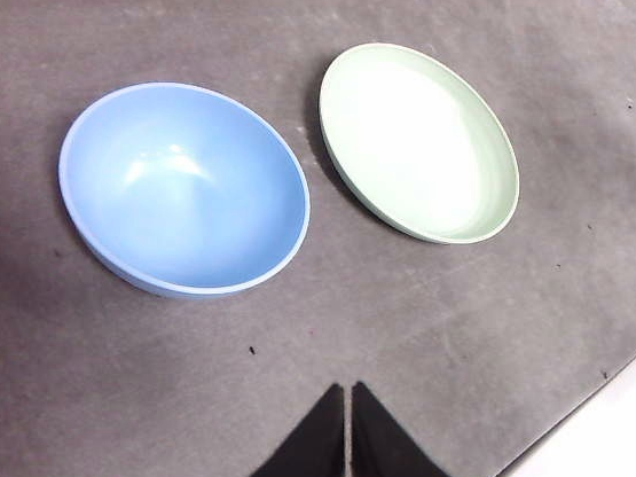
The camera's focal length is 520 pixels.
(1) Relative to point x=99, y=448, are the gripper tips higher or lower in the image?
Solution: The gripper tips are higher in the image.
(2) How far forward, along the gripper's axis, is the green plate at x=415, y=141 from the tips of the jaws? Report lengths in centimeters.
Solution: Around 37.9 centimeters forward.
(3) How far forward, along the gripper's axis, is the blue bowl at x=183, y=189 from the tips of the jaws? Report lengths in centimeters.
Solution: Around 23.2 centimeters forward.
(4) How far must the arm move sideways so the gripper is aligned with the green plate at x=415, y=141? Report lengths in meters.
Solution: I'd say 0.059 meters right.
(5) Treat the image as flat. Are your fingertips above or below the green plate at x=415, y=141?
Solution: In the image, the fingertips are below the green plate at x=415, y=141.
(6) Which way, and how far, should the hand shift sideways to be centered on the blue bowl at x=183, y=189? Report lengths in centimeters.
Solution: Best guess: 10.8 centimeters left.
